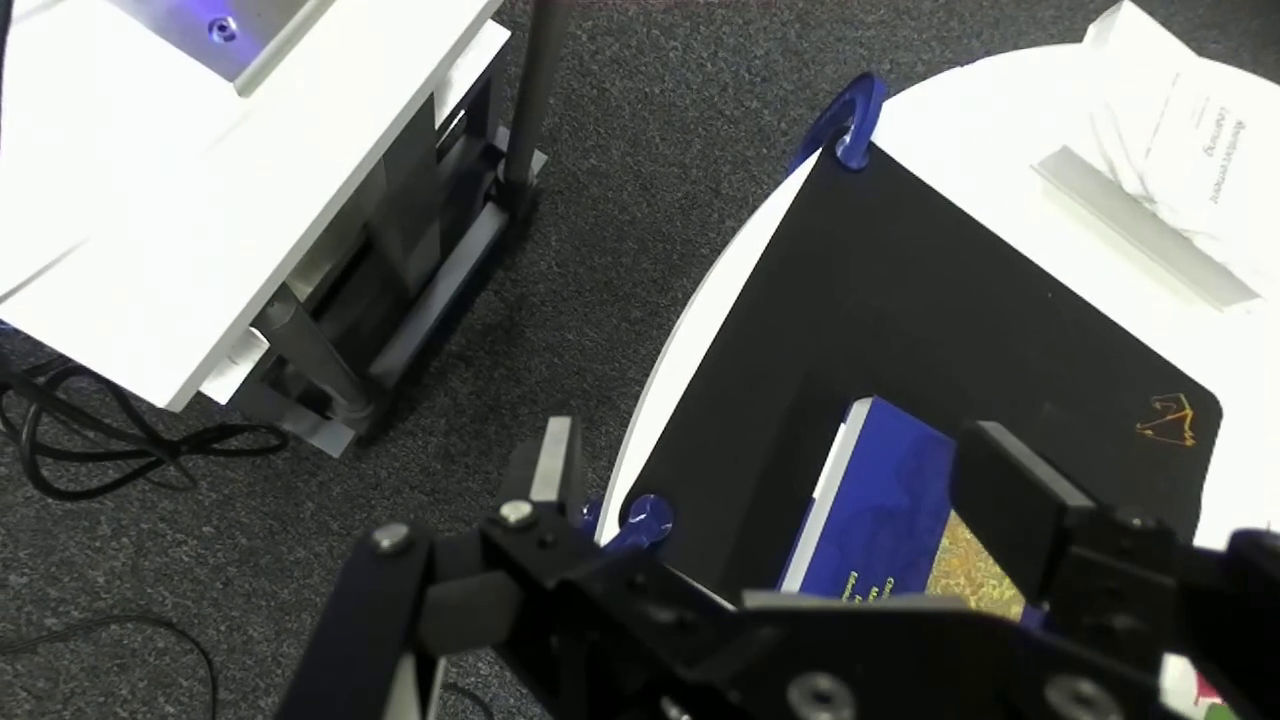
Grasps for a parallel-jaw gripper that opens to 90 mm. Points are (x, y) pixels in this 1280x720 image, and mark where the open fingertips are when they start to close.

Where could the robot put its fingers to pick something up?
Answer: [[841, 109], [883, 131]]

